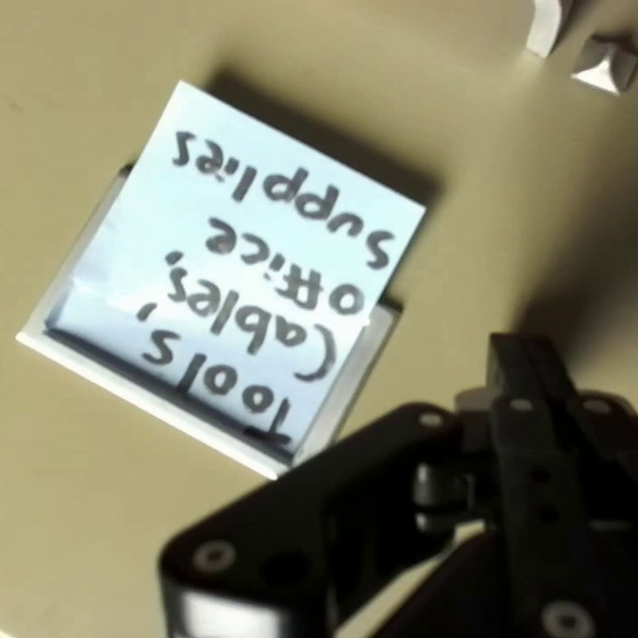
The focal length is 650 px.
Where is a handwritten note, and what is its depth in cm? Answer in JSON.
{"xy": [238, 264], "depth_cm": 20.3}
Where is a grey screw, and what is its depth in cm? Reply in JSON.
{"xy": [214, 556], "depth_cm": 8.6}
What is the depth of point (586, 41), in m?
0.21
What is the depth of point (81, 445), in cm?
20.6
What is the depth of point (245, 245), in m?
0.20
